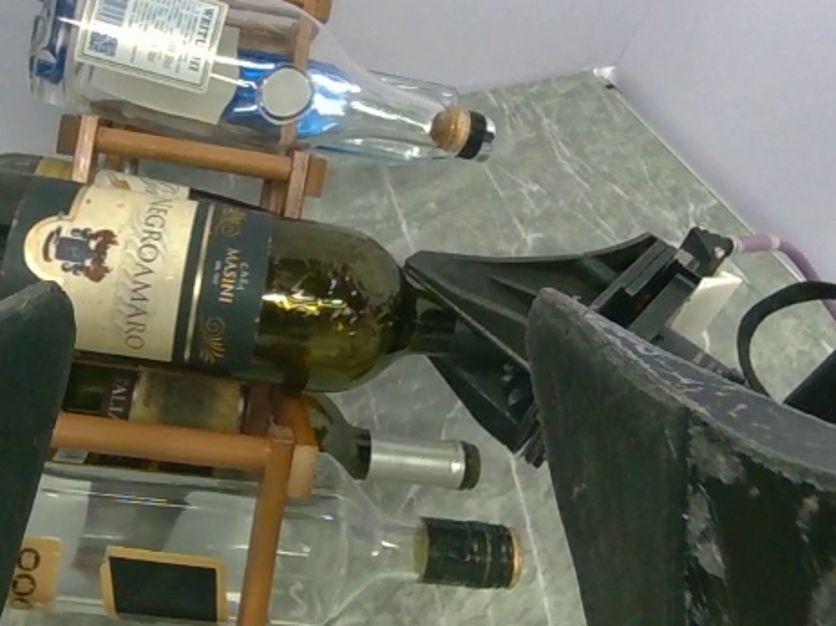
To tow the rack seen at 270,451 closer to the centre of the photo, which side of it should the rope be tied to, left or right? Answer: right
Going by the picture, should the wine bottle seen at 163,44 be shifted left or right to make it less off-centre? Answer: right
